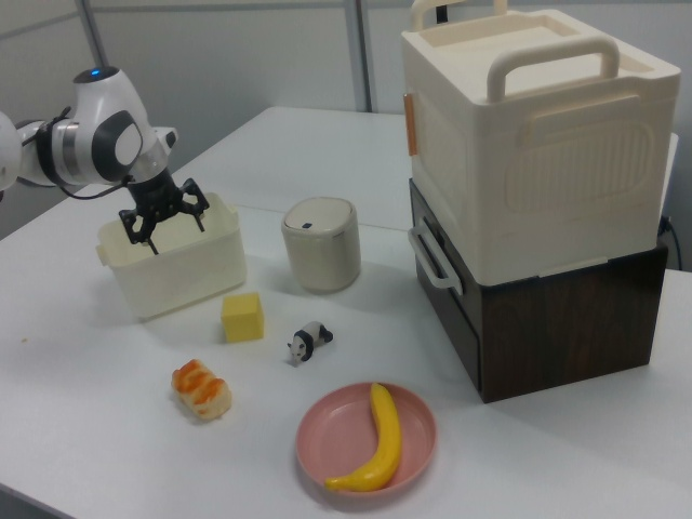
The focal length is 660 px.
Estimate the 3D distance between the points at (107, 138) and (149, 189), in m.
0.170
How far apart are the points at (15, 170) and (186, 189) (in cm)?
42.1
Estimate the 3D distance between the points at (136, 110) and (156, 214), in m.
0.202
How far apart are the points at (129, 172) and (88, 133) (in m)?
0.136
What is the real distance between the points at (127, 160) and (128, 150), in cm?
1.5
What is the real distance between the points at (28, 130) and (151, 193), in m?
0.213
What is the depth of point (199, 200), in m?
1.179
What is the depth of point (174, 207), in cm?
115.2
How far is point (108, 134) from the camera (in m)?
0.932
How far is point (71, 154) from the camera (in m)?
0.926
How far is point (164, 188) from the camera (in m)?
1.106
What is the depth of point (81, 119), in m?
0.937
